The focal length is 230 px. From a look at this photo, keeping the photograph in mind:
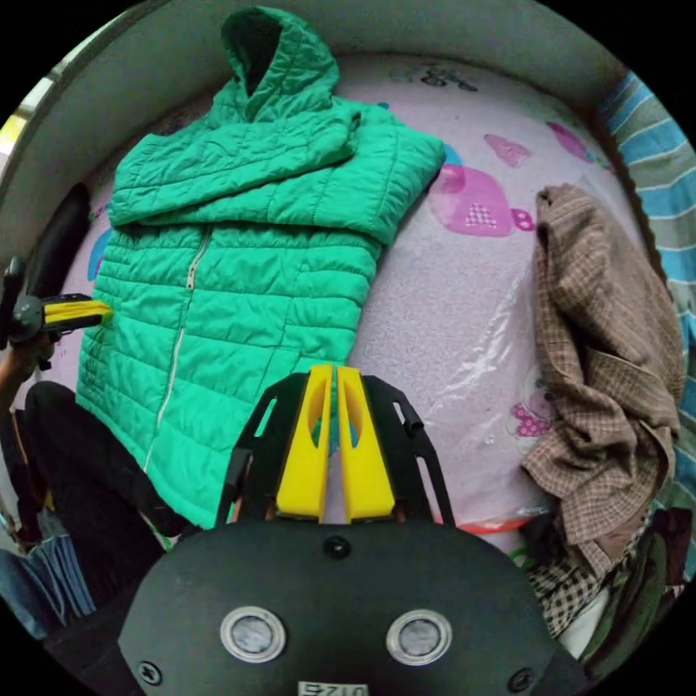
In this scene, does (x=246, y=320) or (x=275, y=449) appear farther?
(x=246, y=320)

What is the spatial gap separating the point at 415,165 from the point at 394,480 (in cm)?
26.8

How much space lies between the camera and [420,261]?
22.2 centimetres

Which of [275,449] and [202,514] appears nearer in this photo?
[275,449]

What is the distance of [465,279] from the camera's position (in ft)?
0.707

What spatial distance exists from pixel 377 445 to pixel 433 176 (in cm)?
29.4

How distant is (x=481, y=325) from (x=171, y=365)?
1.100ft

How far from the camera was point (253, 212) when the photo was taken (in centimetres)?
19.5

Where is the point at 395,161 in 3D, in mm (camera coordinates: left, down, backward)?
(-48, -185, -190)

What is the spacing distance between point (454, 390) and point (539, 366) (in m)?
0.103

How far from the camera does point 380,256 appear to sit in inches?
8.93

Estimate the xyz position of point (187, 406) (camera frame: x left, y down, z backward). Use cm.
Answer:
(17.0, 6.0, -20.7)

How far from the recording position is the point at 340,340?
19.2cm

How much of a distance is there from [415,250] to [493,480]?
25.8cm

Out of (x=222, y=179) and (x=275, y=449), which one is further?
(x=222, y=179)

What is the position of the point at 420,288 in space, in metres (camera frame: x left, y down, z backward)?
(-0.071, -0.059, -0.221)

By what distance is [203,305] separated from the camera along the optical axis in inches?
8.49

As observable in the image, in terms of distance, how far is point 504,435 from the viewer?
0.203 m

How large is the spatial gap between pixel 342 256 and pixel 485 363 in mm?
169

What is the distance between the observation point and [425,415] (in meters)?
0.214

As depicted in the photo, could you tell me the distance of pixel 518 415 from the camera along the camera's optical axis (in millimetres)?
203
